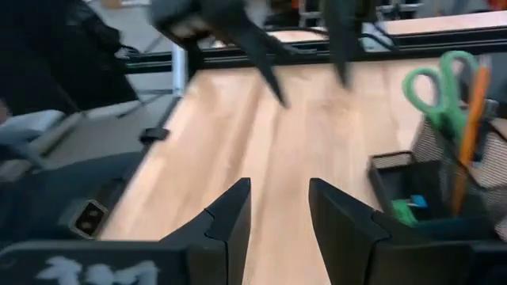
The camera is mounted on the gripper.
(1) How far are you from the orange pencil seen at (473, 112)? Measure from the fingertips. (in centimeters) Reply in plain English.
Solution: It measures 23.9 cm.
